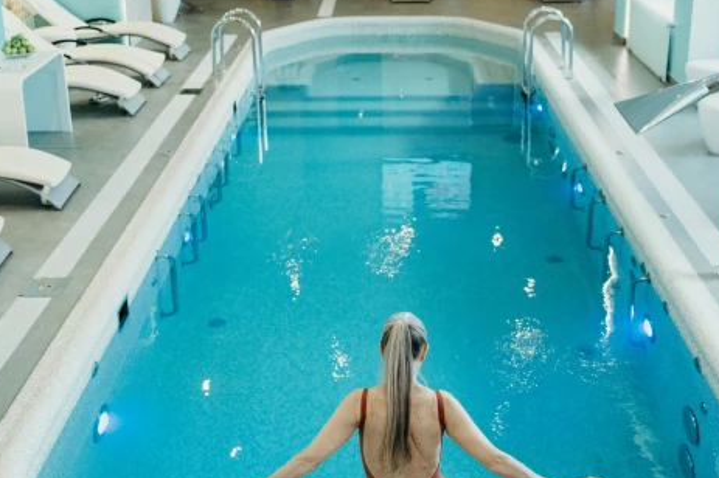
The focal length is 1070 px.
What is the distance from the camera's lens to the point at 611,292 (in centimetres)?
696

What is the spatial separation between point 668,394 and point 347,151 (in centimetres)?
493

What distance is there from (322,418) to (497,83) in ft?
24.5

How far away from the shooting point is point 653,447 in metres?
5.33

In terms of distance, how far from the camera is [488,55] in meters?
13.8

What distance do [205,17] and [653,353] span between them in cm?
1053

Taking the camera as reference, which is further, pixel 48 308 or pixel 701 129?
pixel 701 129

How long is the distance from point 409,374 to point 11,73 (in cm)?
621

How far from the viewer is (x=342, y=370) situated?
6.09m

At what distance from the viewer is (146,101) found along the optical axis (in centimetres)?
1050

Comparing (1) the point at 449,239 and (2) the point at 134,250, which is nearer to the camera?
(2) the point at 134,250

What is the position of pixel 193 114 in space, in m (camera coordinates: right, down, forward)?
(-1.55, -1.17, 10.01)

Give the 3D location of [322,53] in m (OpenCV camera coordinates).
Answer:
(-0.49, -2.45, 14.03)

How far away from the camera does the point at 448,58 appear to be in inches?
539

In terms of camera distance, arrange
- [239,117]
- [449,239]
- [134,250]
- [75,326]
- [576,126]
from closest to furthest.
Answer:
[75,326]
[134,250]
[449,239]
[576,126]
[239,117]

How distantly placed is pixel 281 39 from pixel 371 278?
7441 mm

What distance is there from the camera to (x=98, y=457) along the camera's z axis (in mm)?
5368

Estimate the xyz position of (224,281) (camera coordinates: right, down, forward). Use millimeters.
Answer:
(-913, 287, 7286)

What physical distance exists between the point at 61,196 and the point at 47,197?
0.15 metres

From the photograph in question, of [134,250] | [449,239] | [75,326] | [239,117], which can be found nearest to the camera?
[75,326]

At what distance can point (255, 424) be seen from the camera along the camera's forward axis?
18.4ft

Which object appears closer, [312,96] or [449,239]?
[449,239]

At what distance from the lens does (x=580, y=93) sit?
10540 millimetres
